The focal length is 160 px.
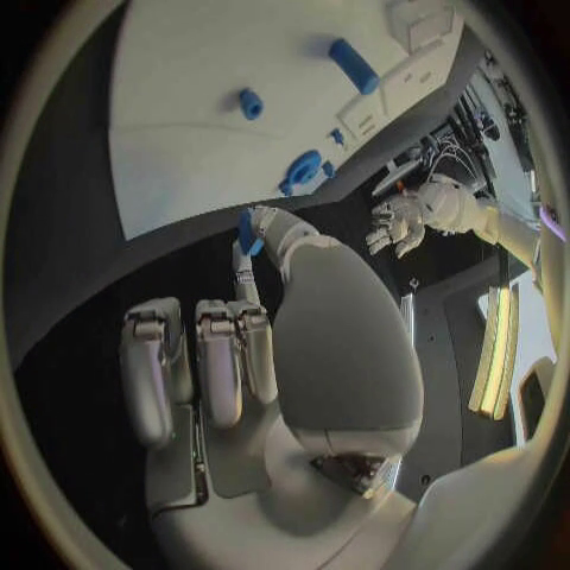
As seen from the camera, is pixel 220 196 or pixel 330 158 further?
pixel 330 158

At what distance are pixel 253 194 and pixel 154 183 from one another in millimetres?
155

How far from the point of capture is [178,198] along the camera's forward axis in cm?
13.8

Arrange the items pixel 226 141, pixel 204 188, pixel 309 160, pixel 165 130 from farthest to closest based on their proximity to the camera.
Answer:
pixel 309 160 → pixel 204 188 → pixel 226 141 → pixel 165 130

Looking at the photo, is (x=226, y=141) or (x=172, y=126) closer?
(x=172, y=126)

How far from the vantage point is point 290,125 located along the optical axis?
0.135m

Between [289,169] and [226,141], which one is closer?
[226,141]

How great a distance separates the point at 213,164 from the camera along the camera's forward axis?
0.424ft

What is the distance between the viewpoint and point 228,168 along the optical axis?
14.8 cm

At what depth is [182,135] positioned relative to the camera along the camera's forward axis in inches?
3.25

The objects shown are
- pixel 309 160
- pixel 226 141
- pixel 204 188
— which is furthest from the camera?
pixel 309 160

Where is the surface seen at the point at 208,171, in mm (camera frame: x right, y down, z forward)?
(-71, -90, 134)

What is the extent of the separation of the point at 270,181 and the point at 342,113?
13.0 cm

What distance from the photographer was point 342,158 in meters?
0.284

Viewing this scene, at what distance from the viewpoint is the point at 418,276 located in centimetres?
223.2

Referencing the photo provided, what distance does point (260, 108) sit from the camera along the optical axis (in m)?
0.076

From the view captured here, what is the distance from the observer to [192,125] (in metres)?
0.079

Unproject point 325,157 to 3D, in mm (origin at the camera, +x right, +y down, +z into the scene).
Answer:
(83, -184, 248)

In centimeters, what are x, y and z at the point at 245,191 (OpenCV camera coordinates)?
(-5.0, -10.8, 21.3)

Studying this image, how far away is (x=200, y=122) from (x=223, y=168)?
0.065m

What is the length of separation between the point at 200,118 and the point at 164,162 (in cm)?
4.2

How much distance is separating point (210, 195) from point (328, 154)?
0.209m

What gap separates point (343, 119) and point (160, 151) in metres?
0.202
